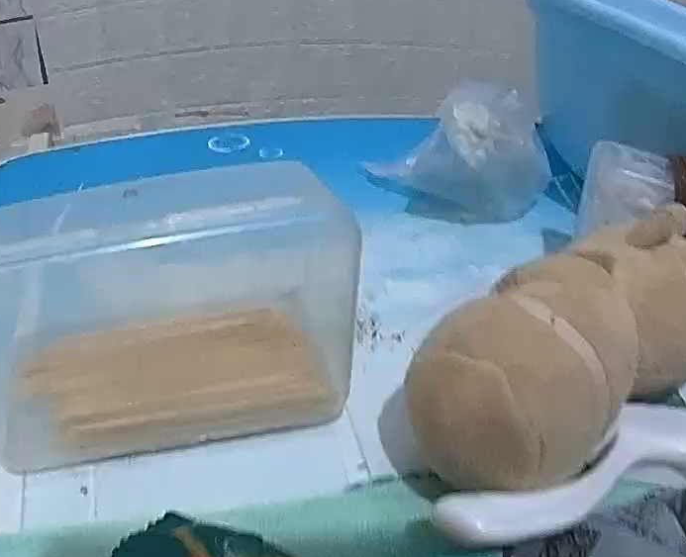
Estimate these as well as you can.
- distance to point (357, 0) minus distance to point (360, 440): 551 millimetres
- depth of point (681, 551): 99 millimetres
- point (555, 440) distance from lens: 113 millimetres
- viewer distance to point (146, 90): 707 millimetres
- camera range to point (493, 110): 220 millimetres
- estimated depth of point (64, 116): 694 millimetres
